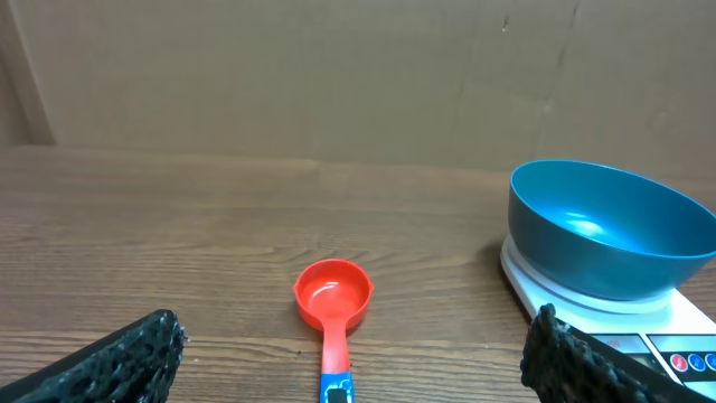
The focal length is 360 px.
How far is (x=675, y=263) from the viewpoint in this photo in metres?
0.253

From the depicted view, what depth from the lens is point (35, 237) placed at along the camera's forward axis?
389 mm

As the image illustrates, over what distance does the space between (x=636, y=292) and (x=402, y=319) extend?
0.187 metres

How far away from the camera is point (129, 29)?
1.717 feet

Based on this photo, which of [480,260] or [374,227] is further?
[374,227]

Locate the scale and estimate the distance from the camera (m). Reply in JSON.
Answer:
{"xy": [660, 341], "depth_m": 0.289}

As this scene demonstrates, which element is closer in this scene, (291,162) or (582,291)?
(582,291)

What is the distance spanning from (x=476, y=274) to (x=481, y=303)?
4.3 cm

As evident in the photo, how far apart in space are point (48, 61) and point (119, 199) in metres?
0.271

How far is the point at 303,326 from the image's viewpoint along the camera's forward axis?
1.010 feet

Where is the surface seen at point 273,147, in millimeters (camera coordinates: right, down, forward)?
(-145, -93, 614)

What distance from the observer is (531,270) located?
0.336m

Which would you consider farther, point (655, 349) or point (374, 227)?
point (374, 227)

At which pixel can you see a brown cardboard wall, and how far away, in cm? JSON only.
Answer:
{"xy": [335, 78], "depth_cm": 56.2}

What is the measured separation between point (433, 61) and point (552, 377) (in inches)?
21.15

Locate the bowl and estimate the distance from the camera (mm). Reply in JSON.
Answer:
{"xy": [610, 230], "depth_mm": 384}

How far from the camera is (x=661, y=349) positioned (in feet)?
0.930

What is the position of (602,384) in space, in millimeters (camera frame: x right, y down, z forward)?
(46, 34, 68)

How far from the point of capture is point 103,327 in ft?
0.962

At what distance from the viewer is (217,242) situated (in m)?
0.402
